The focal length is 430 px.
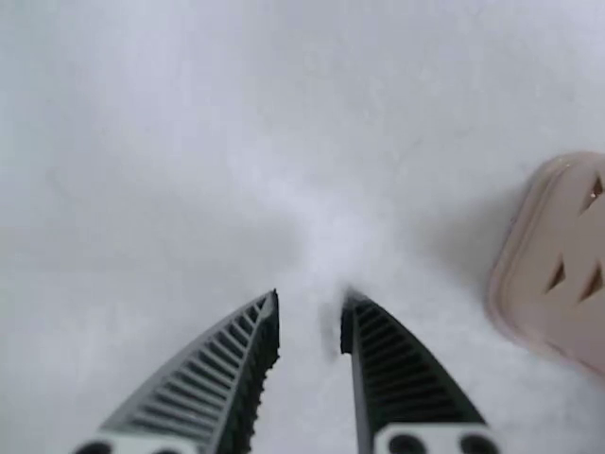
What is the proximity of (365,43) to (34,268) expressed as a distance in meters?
0.143

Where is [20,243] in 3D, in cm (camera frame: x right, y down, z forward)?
(-9.8, 0.8, 15.5)

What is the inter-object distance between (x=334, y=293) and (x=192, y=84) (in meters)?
0.090

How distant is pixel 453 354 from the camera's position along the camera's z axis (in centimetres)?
15.5

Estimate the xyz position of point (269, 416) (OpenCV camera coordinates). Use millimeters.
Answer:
(-8, 70, 157)

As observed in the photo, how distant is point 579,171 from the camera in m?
0.138

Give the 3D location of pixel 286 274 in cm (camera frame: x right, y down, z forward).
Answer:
(-0.2, 1.9, 15.5)

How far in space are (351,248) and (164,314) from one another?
7.2cm

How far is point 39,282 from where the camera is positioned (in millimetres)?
156

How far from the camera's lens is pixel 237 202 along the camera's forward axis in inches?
6.06

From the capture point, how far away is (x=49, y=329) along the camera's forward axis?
0.514 feet

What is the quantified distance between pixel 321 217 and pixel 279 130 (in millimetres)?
35

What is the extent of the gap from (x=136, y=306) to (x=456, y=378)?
4.64 inches

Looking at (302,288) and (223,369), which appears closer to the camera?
(223,369)

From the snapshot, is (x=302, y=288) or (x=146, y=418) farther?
(x=302, y=288)

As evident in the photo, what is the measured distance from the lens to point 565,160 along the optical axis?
0.494 ft

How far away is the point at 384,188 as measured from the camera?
15.4 cm

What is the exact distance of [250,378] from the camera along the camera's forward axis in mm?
102

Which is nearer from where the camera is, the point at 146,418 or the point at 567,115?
the point at 146,418

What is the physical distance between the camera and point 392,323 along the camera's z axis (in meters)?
0.121

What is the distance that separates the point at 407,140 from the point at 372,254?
43 millimetres
